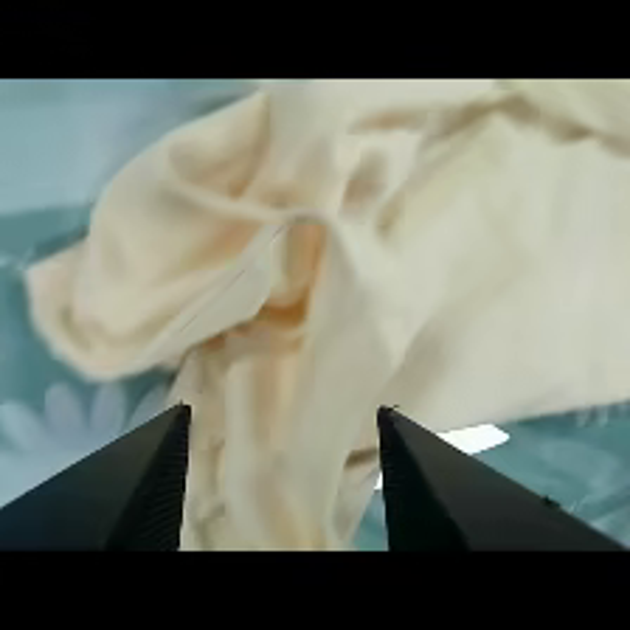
depth at the surface at 113,313	0.271 m
depth to the surface at 302,381	0.316 m
range the surface at 195,524 to the surface at 113,313	0.103 m
nearer the camera, the surface at 254,457 or the surface at 37,97	The surface at 37,97
the surface at 212,406 distance to camera	0.300 m
viewer distance to the surface at 572,161	0.385 m
camera depth of the surface at 195,524	0.303 m
